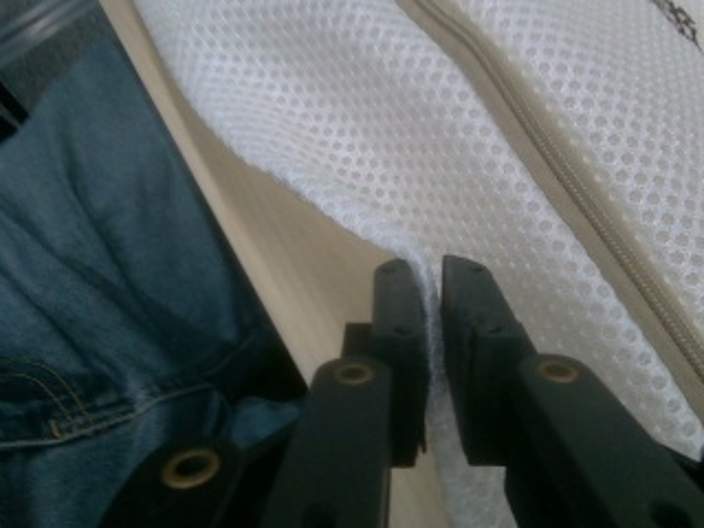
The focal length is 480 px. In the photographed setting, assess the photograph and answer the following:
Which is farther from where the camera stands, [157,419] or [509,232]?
[157,419]

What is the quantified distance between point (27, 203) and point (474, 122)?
212 millimetres

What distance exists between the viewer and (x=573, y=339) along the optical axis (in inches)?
3.71

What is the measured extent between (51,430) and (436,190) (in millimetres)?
182

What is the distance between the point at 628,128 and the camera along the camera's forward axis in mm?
103

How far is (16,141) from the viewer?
9.34 inches

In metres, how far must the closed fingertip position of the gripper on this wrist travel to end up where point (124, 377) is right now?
0.166

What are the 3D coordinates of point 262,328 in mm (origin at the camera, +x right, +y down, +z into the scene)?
(-48, 35, 263)

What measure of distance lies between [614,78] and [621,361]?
0.063 meters

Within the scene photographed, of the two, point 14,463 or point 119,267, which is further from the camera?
point 119,267

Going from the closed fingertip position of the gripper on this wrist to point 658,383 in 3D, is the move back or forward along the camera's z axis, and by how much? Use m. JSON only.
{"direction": "back", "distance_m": 0.024}

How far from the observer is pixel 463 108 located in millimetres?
98

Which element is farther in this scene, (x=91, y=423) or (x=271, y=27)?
(x=91, y=423)

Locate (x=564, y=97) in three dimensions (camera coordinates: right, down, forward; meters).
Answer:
(0.045, -0.036, 0.099)

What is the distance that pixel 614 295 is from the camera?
90mm

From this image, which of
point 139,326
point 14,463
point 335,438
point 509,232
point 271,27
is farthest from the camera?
point 139,326

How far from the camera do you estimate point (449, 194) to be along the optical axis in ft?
0.346

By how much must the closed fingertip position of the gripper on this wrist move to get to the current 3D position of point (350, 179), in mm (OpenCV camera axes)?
(-17, -28, 10)

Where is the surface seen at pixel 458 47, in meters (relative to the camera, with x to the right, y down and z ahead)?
(0.024, -0.049, 0.105)

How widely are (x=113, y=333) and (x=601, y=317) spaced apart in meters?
0.207

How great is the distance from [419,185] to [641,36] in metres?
0.090

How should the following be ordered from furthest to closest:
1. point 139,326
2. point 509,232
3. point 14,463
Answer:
1. point 139,326
2. point 14,463
3. point 509,232

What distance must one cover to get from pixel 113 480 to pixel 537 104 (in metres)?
0.210

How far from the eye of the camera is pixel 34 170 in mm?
228

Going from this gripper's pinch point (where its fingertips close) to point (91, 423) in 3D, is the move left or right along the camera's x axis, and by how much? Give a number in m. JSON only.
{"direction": "left", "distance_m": 0.124}

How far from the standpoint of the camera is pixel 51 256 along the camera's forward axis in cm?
22.0

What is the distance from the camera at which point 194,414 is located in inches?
9.26
